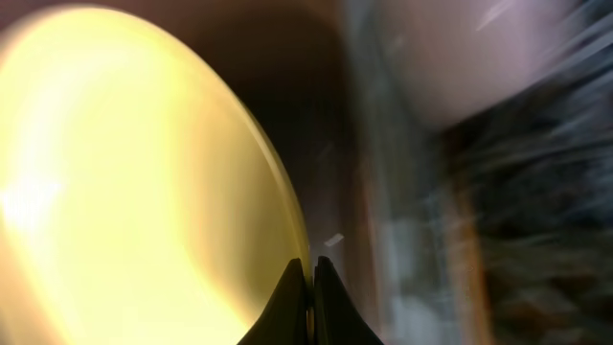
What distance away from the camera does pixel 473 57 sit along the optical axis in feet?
0.773

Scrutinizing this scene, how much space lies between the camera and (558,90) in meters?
0.227

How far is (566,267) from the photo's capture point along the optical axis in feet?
0.702

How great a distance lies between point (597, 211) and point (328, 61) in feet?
0.726

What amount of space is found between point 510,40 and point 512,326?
0.685 ft

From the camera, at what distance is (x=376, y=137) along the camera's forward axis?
9.25 inches

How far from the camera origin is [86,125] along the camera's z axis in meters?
0.145

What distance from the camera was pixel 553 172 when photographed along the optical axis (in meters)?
0.220

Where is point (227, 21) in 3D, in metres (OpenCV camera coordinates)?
(-0.064, -0.126, 0.260)

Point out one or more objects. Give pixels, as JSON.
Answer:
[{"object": "plate", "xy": [134, 192]}]

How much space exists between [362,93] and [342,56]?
36mm

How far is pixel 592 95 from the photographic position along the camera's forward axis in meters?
0.224

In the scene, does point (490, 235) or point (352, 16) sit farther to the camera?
point (352, 16)

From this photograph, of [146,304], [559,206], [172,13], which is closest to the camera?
[146,304]

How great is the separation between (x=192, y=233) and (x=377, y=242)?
0.138m

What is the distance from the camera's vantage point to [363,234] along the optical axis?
0.751 feet

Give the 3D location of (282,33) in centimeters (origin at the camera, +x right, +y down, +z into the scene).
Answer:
(-1.8, -11.4, 25.5)

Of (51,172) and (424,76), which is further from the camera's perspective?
(424,76)
